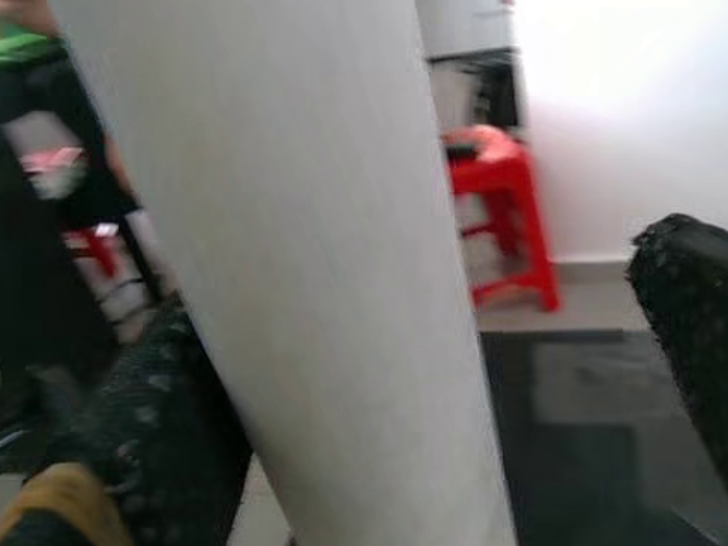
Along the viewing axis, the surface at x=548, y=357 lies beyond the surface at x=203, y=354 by 25.8 cm.
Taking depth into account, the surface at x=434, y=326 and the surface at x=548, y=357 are 28.3 cm apart.
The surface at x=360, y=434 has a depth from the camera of 7.0 cm.
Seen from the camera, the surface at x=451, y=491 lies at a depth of 8.0 cm.
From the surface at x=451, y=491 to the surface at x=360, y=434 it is 1.8 cm.
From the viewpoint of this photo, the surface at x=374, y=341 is 6.5 cm away.
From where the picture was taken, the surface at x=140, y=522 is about 6.3 cm away.
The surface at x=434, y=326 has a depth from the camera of 6.9 cm.
